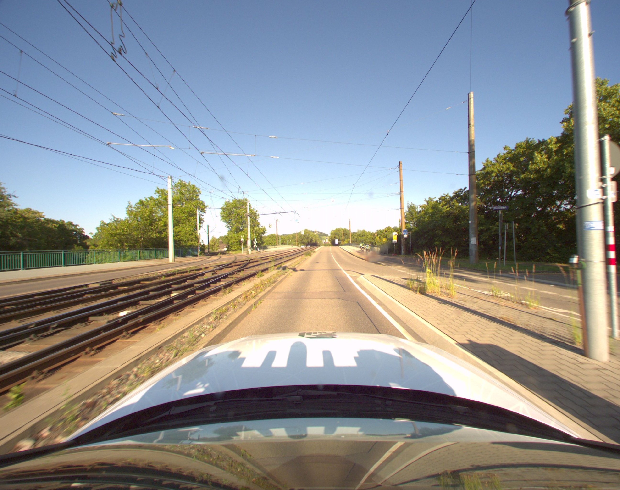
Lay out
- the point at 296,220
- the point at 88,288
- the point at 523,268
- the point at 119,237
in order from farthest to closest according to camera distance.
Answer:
the point at 296,220 > the point at 119,237 > the point at 523,268 > the point at 88,288

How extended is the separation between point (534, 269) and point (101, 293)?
19.6m

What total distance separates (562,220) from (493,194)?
226 inches

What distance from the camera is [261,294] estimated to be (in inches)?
272

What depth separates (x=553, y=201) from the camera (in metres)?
20.5

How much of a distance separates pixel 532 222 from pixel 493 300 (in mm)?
18065

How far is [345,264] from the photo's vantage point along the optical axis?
19.5 metres

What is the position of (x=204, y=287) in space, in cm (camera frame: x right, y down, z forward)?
(-396, 157, 837)

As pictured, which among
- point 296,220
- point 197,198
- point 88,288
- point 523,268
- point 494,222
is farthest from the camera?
point 197,198

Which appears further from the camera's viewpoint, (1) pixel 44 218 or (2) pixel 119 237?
(1) pixel 44 218

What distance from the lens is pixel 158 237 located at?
27698mm

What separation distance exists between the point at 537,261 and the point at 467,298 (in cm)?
1880

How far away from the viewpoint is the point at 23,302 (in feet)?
20.3

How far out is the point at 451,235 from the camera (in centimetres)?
2335

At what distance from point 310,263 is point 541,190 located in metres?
17.6

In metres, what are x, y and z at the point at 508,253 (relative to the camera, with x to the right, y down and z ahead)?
(16.32, 0.79, 19.49)

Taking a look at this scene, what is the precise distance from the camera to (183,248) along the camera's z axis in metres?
37.7

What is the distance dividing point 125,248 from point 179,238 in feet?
30.9

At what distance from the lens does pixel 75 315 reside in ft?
16.3

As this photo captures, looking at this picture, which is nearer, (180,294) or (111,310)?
(111,310)

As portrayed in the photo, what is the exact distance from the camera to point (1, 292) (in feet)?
27.6

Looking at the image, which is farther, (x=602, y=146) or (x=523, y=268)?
(x=523, y=268)

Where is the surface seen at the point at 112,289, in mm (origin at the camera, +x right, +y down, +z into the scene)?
(-7338, 1654, 8447)
